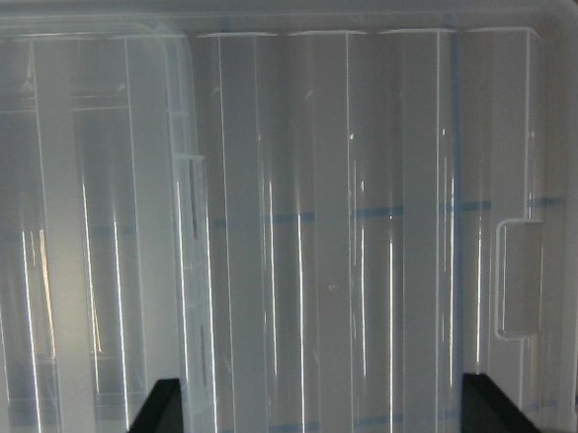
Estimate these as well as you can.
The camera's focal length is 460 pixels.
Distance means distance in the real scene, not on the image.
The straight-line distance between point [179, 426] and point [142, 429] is 1.2 inches.
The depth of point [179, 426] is 5.5 inches.
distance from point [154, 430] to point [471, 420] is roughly 3.7 inches
